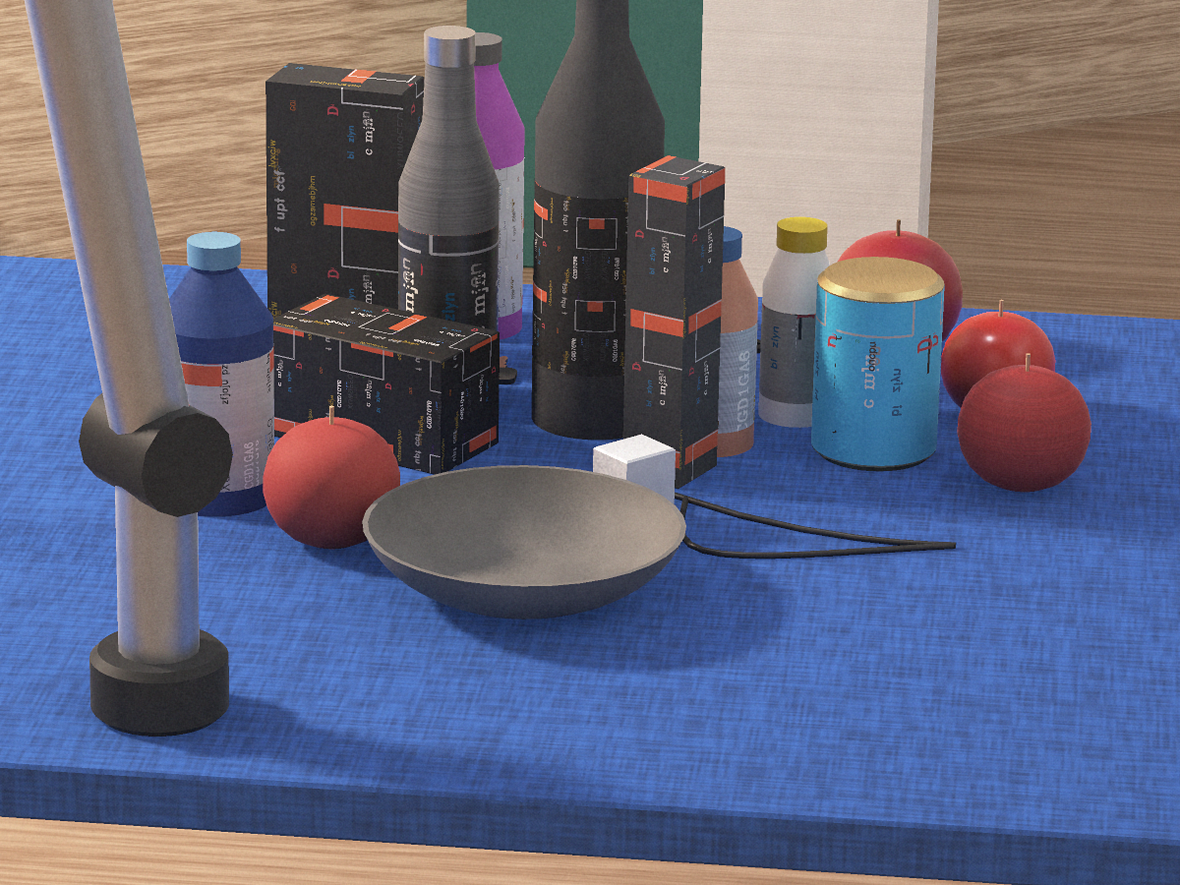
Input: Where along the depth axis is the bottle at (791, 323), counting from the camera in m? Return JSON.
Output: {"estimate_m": 2.70}
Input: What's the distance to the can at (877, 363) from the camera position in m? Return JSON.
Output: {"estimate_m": 2.62}
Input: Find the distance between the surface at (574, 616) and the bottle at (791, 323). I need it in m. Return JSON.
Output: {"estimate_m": 0.33}
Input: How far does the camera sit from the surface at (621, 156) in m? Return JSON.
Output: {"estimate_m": 2.63}
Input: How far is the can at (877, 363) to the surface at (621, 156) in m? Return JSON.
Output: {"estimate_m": 0.19}
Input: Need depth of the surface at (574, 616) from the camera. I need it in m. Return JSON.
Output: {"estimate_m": 2.44}
